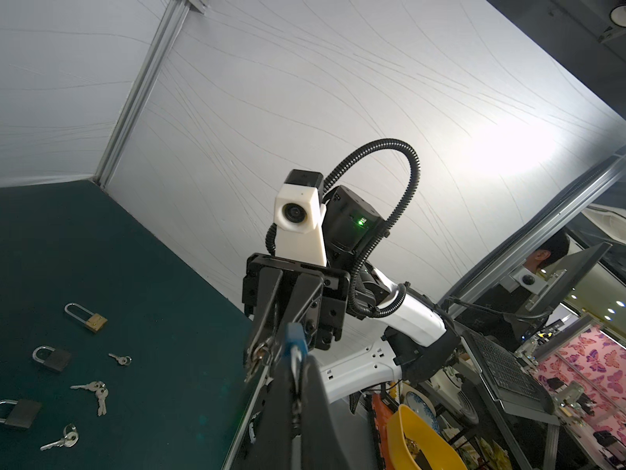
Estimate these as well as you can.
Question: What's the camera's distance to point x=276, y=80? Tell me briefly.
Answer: 667 mm.

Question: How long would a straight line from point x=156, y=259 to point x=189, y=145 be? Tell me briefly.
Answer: 317 mm or so.

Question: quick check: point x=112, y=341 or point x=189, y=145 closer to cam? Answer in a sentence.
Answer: Point x=112, y=341 is the nearer one.

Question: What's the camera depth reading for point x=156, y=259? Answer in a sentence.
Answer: It's 698 mm away.

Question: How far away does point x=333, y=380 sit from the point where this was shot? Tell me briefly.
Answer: About 508 mm from the camera.

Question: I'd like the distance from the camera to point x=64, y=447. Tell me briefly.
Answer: Roughly 350 mm from the viewpoint.

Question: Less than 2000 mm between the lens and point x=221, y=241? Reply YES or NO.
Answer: YES

